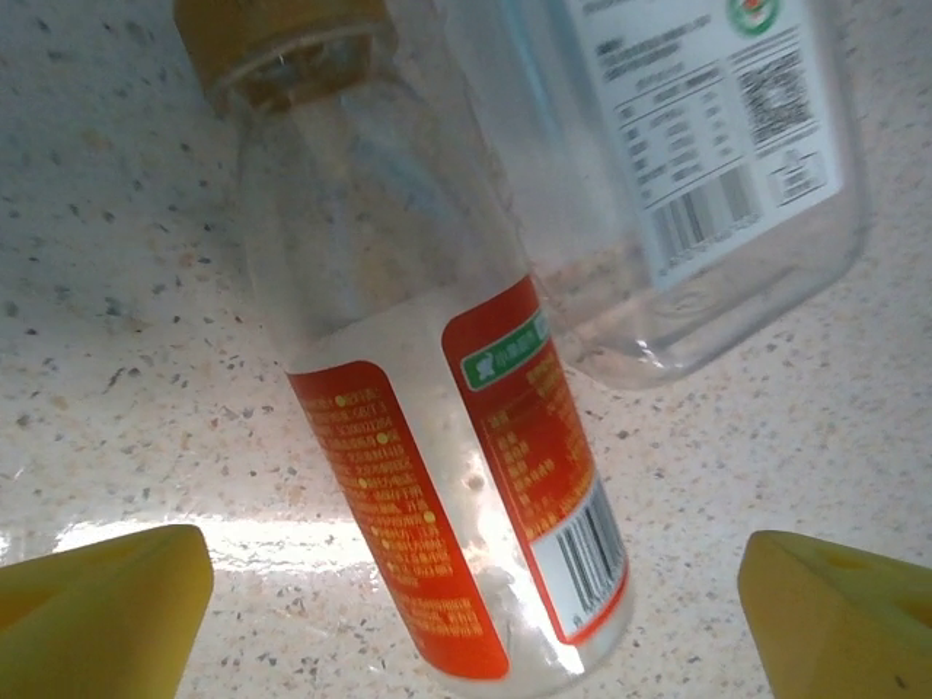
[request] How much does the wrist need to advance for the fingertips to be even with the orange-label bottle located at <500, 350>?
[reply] 2.7 centimetres
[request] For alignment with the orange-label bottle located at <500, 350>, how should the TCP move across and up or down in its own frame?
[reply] 0.5 centimetres to the right, 2.4 centimetres up
